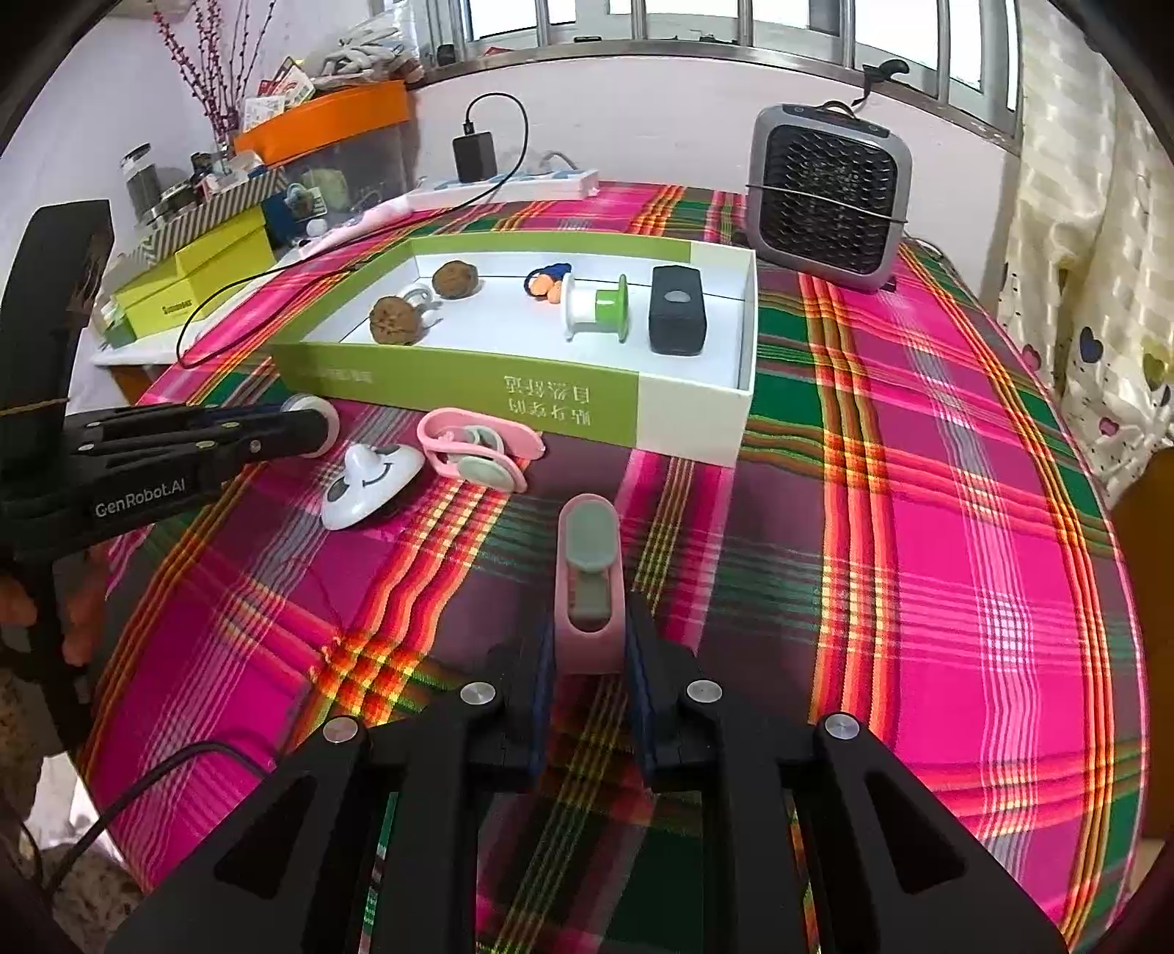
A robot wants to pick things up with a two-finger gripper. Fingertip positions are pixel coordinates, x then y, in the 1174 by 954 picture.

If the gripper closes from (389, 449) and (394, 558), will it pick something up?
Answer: Yes

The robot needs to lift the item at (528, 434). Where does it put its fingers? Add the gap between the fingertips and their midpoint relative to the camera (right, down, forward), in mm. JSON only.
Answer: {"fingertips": [[390, 434], [406, 579]], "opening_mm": 72, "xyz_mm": [-68, 2, 153]}

